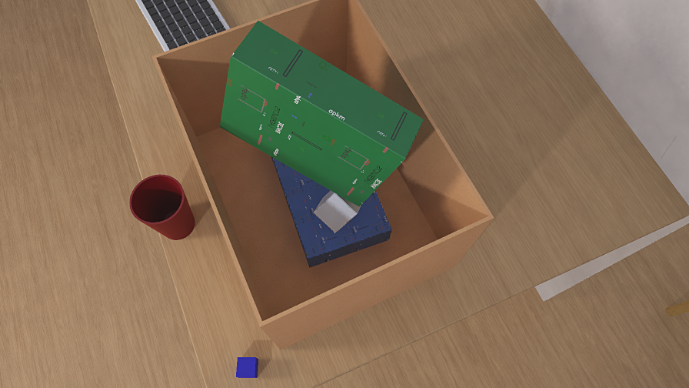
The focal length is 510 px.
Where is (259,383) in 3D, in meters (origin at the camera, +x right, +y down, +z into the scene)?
(-0.123, 0.275, 0.740)

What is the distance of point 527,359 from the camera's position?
1424 mm

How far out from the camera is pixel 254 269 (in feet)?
2.637

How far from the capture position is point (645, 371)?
141.6cm

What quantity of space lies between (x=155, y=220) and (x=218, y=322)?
0.190m

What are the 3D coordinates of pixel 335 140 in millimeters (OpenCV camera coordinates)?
(-10, -63, 599)

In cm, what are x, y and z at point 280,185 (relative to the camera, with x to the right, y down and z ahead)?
(-10.8, -1.4, 86.1)

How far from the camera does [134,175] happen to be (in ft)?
5.357

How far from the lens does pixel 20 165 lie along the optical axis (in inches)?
64.69

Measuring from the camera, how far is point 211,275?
80.2 cm

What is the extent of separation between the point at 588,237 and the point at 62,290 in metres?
1.398

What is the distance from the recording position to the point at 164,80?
682 millimetres

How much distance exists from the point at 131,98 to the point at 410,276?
602 millimetres

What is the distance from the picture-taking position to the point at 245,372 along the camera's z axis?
72.1 cm

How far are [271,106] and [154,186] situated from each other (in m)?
0.279

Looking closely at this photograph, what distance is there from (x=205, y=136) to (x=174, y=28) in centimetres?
24.0

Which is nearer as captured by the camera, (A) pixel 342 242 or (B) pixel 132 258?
(A) pixel 342 242

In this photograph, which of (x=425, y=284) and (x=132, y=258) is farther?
(x=132, y=258)

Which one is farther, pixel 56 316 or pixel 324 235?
pixel 56 316

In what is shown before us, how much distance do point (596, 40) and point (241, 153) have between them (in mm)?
663

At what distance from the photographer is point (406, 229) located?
0.833 metres

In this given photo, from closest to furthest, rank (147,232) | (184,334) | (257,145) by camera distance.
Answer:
(257,145) → (184,334) → (147,232)

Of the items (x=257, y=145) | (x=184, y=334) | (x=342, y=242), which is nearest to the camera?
(x=257, y=145)
